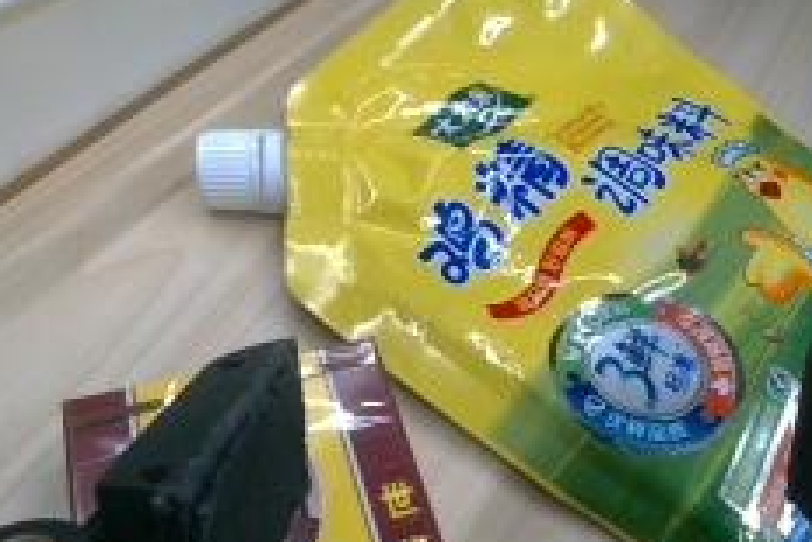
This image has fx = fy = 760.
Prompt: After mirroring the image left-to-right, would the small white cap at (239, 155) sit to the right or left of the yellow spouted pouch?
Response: Right

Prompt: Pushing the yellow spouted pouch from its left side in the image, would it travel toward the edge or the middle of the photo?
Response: The edge

